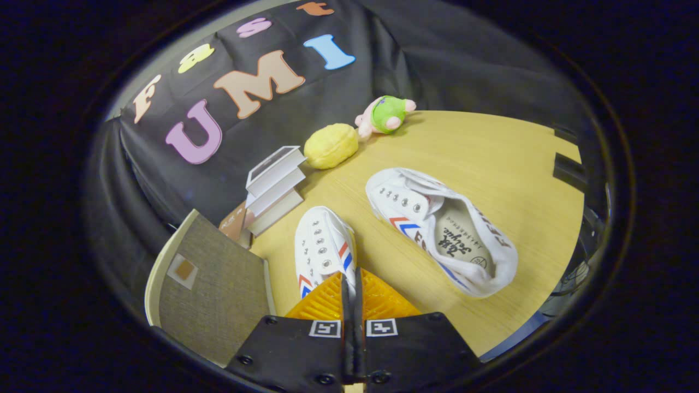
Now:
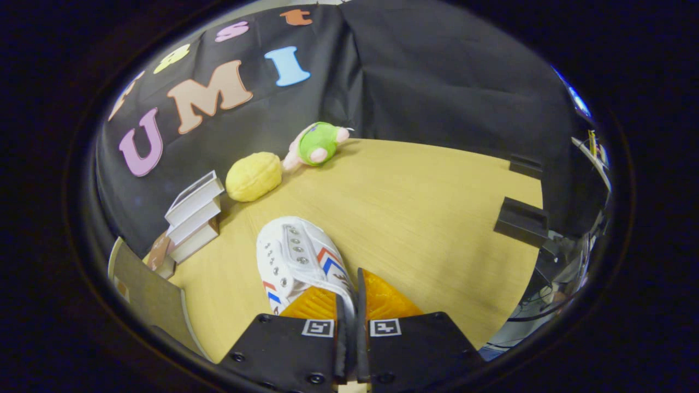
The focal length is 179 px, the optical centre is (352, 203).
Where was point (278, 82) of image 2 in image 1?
[327, 66]
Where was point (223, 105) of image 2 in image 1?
[278, 89]
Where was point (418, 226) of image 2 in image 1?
[500, 170]
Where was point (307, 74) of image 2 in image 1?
[352, 57]
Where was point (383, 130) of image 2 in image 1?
[434, 104]
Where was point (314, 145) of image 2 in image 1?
[388, 114]
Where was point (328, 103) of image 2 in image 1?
[378, 82]
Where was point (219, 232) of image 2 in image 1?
[304, 198]
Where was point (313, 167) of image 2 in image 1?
[386, 135]
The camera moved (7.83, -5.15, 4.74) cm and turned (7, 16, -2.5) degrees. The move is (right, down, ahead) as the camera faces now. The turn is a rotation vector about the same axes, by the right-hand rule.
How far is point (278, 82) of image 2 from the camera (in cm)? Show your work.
Same point in image 1: (327, 66)
Lens distortion: too large to triangulate
Depth by eye ~ 61.2 cm
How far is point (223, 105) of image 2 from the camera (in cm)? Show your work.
Same point in image 1: (278, 89)
Lens distortion: too large to triangulate
Depth by eye ~ 51.4 cm
